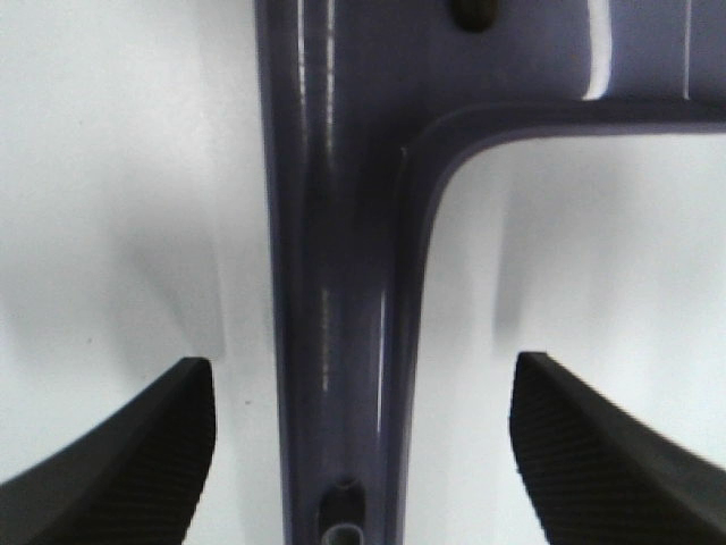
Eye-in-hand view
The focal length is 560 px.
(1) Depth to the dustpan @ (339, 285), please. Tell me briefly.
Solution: From the viewpoint of this photo, the dustpan @ (339, 285) is 0.132 meters away.
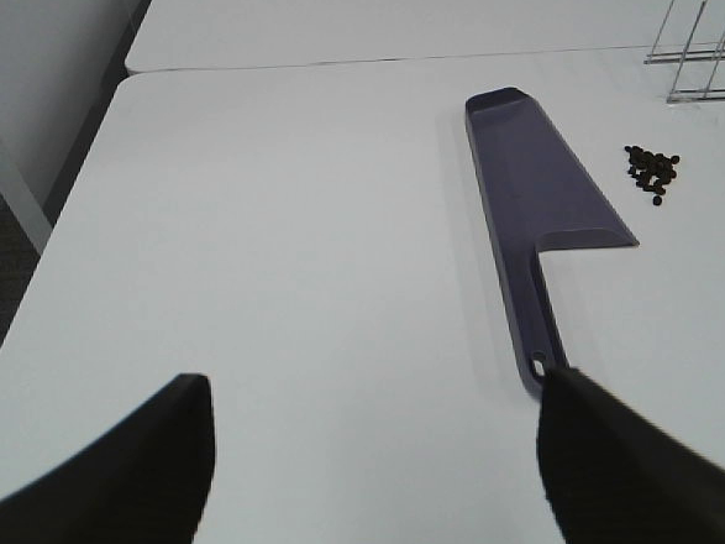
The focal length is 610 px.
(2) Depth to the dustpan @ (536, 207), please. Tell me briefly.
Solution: From the viewpoint of this photo, the dustpan @ (536, 207) is 0.502 meters away.
